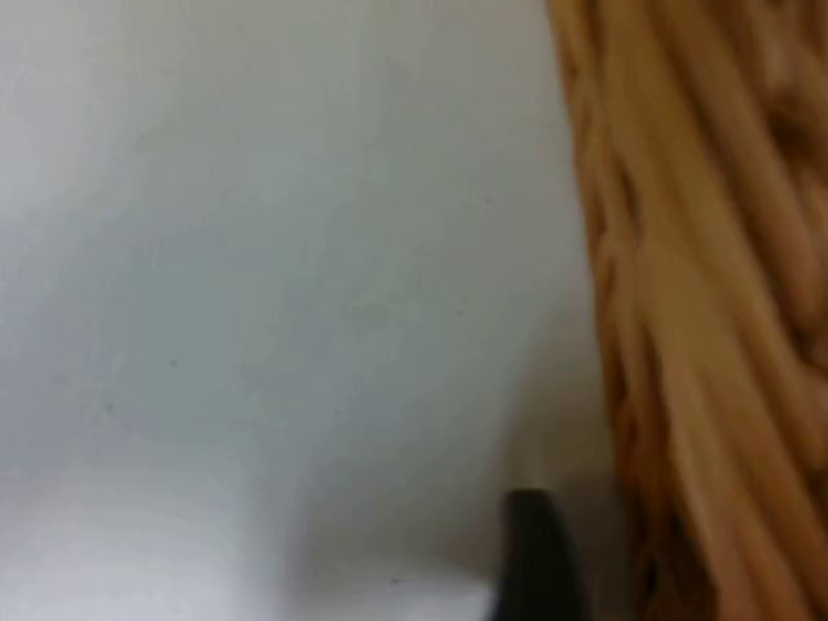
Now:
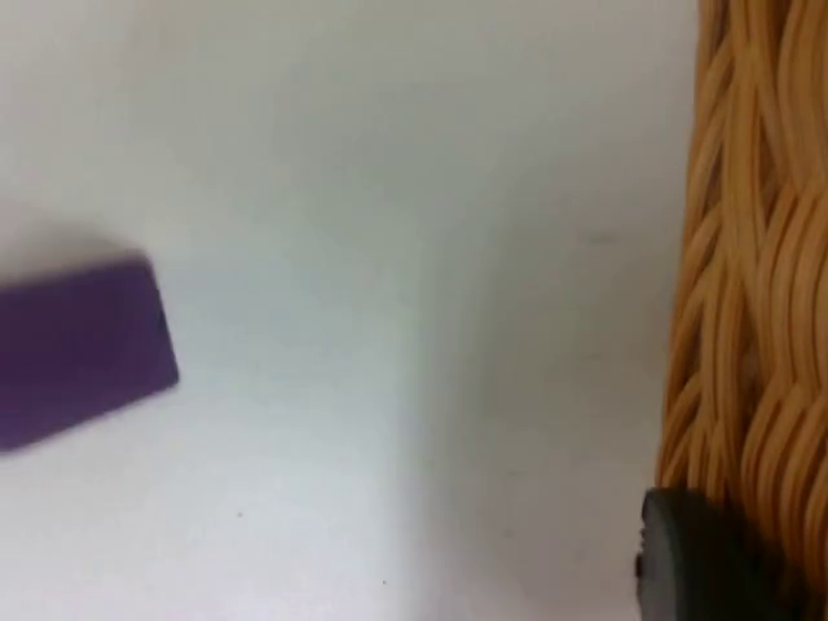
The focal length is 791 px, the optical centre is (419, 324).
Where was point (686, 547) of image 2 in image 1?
on the gripper
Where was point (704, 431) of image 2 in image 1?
moved
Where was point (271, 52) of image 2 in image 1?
out of view
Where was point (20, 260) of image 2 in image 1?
out of view
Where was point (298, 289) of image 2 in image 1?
[209, 279]
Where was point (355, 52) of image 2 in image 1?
out of view
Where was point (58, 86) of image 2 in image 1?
out of view
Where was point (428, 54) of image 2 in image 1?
out of view
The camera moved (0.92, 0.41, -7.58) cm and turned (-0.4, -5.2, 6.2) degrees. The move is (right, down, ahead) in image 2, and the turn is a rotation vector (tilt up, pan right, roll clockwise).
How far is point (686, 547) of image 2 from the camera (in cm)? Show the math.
Match in image 1: it moves with the camera, so can't triangulate
Estimated depth ≈ 12.0 cm
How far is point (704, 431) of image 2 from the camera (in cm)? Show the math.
Match in image 1: it moved, so can't triangulate
Estimated depth ≈ 13.8 cm
